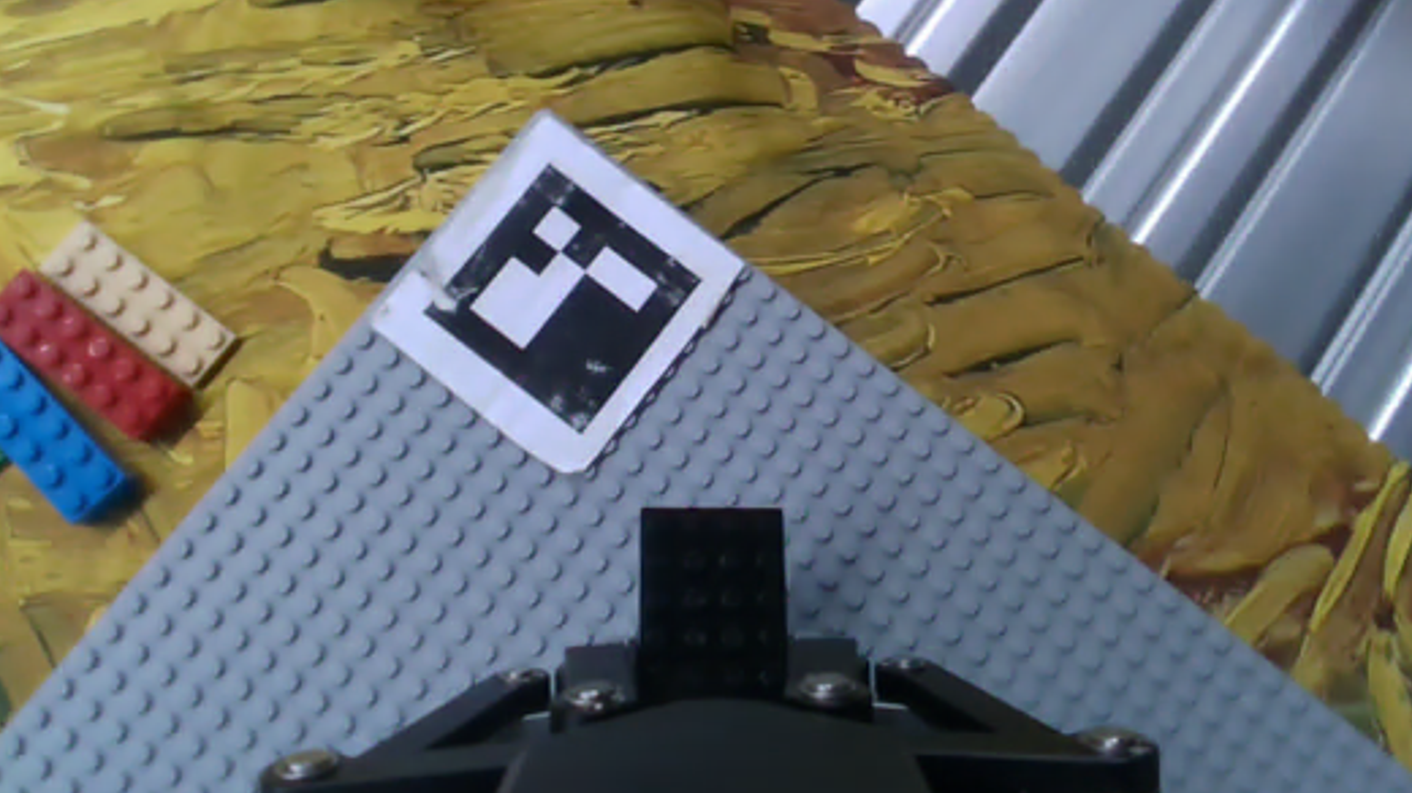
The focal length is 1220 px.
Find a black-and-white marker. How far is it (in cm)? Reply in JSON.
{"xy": [558, 286], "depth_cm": 30.9}
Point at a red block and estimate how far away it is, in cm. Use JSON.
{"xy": [90, 354], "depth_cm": 28.9}
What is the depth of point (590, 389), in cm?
30.5
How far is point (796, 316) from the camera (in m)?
0.314
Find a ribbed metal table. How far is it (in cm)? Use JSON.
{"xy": [1269, 88], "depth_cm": 34.2}
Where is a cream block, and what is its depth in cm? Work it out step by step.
Pixel: (134, 297)
Opposite edges: (61, 245), (215, 365)
Span in pixels = √((215 − 61)² + (365 − 245)²) = 195 px
True span ≈ 4.8 cm
Distance from the camera = focal length × true span ÷ span in pixels = 1220 × 4.8 ÷ 195 = 30.0 cm
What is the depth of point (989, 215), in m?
0.325
